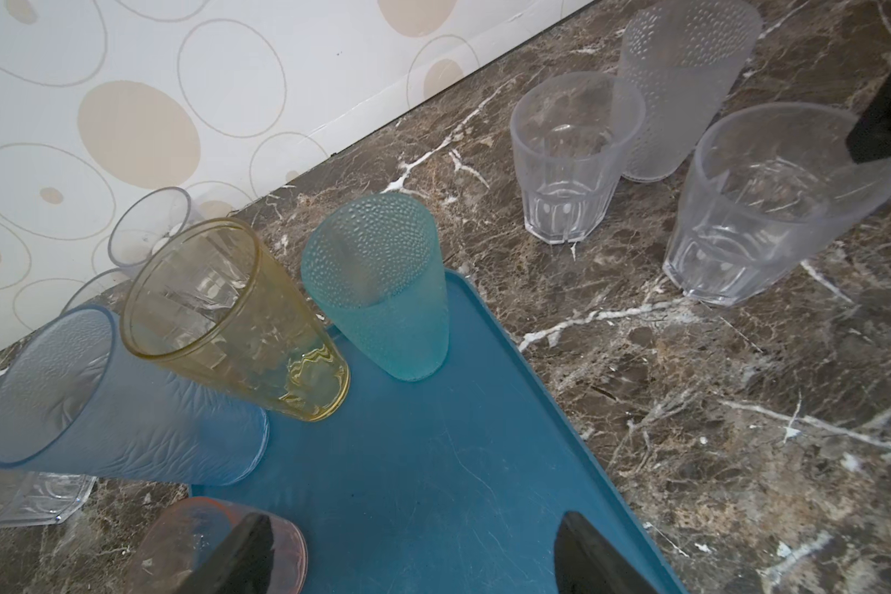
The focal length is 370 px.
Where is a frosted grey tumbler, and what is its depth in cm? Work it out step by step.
Location: (690, 42)
Edges: (620, 53), (718, 108)
Apparent size = sqrt((718 - 620)**2 + (108 - 53)**2) = 112 px
Real size ~ 7.6 cm
Depth = focal length * real size / apparent size = 370 * 7.6 / 112 = 25.1 cm
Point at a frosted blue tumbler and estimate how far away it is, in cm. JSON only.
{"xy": [90, 410], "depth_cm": 17.3}
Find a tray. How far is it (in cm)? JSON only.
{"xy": [428, 487], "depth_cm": 25.0}
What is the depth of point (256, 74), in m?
0.39
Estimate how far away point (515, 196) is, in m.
0.35
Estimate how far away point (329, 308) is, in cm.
19.7
